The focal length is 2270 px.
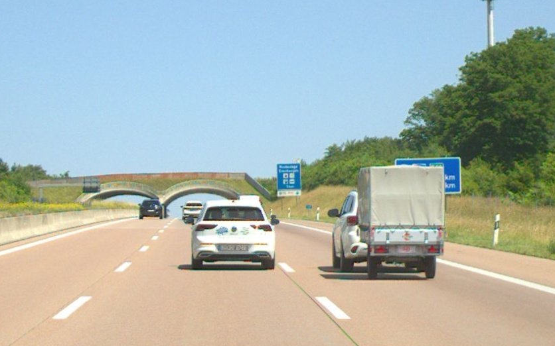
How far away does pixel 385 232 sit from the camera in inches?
1657

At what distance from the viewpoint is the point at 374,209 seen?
44201 millimetres

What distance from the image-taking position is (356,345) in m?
22.3

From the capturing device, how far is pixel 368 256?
44633mm

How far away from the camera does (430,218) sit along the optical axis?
40.0 meters

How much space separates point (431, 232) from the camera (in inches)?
1575

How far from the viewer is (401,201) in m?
40.1

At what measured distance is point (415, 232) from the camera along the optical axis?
4001 centimetres

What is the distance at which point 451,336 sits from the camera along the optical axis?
941 inches
